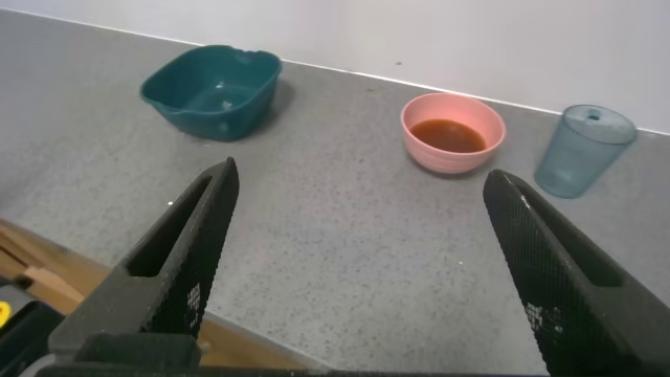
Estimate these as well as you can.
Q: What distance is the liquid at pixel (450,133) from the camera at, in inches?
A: approximately 21.8 inches
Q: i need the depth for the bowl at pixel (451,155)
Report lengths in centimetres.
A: approximately 44.9 centimetres
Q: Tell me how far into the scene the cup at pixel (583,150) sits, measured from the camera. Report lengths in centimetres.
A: approximately 42.2 centimetres
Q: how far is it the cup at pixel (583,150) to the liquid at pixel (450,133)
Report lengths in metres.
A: approximately 0.185 metres
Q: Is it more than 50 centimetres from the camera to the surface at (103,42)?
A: yes
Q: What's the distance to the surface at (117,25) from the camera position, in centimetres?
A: approximately 89.3 centimetres
